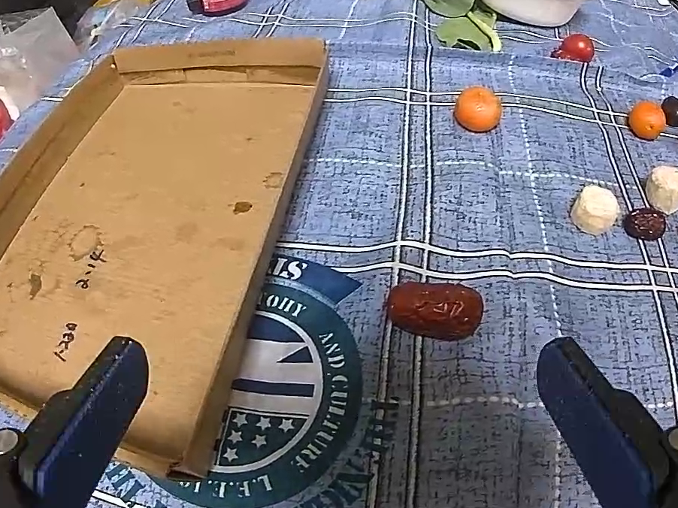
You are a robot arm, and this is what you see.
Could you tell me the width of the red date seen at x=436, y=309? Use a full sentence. The red date seen at x=436, y=309 is roughly 0.026 meters across.
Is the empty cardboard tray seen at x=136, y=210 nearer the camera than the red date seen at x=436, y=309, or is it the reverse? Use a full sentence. In this photo, of the empty cardboard tray seen at x=136, y=210 and the red date seen at x=436, y=309, the one closer to the camera is the red date.
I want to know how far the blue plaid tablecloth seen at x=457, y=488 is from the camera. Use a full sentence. The blue plaid tablecloth seen at x=457, y=488 appears at a camera distance of 0.159 meters.
